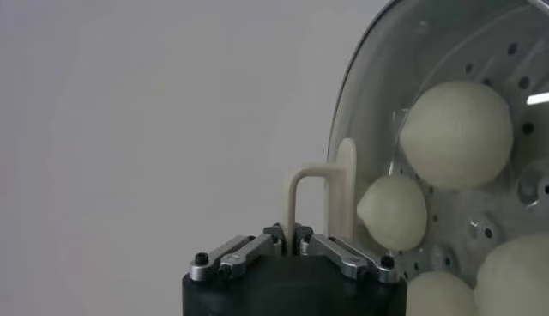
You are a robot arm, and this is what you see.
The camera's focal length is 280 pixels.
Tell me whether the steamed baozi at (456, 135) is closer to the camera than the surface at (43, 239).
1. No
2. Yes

2

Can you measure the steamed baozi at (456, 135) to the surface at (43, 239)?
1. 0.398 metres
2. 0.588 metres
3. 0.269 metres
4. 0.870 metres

2

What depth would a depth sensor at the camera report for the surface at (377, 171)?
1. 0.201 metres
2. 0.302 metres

2

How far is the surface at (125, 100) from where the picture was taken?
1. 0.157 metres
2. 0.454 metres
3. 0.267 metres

2

